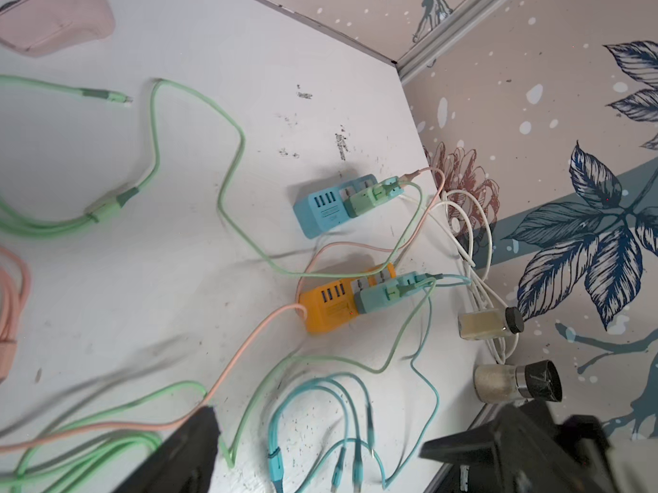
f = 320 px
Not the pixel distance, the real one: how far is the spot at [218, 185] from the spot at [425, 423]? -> Approximately 420 mm.
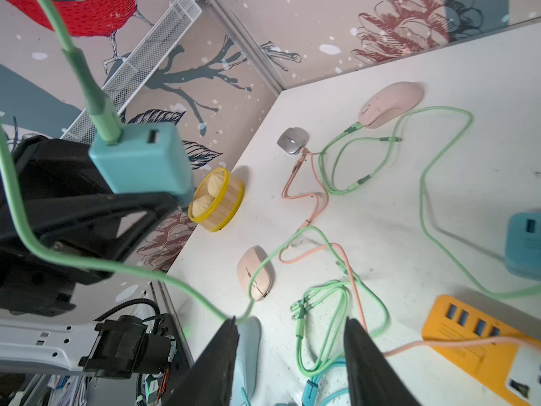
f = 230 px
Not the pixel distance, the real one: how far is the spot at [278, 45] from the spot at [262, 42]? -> Approximately 64 mm.
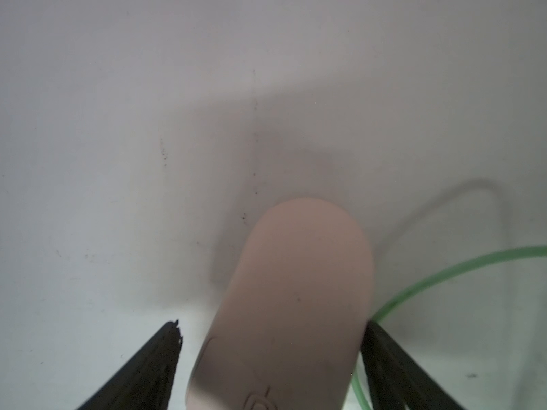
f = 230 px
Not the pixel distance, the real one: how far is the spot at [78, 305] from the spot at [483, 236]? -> Approximately 210 mm.
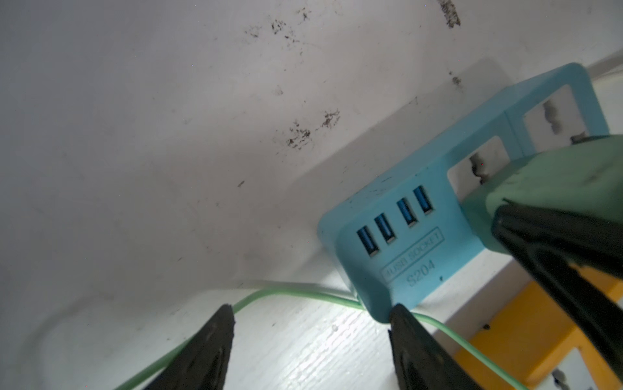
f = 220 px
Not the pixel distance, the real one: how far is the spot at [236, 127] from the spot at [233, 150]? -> Approximately 12 mm.
